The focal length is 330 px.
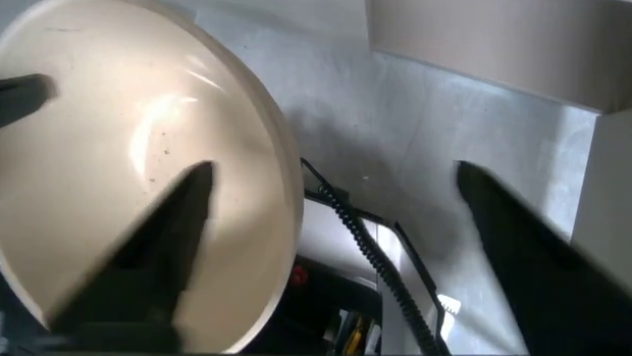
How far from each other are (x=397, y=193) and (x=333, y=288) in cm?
28.9

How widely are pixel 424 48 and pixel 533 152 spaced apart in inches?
12.41

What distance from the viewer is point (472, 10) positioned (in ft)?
1.834

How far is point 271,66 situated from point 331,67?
13.7 centimetres

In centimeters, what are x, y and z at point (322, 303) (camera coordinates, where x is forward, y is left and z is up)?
(53.0, -1.0, -19.9)

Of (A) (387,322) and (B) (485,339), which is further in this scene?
(B) (485,339)

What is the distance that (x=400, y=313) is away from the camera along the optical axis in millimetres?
499

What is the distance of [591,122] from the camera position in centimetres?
65.1

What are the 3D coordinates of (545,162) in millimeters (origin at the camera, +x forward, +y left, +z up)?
(668, -458, 30)

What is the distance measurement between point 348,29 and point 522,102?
0.409 m

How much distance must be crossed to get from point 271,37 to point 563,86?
569mm

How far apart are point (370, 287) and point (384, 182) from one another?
0.933 feet

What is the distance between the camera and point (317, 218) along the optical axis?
506 mm

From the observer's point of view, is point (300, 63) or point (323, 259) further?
point (300, 63)

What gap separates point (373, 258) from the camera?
1.599 feet

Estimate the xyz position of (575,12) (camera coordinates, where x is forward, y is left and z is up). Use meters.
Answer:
(0.530, -0.410, 0.261)

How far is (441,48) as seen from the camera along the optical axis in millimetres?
581

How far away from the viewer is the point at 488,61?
57.1 cm

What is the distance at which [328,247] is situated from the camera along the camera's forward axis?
50.8cm

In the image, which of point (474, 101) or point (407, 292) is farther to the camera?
point (474, 101)

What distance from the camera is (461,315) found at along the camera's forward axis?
71.4cm
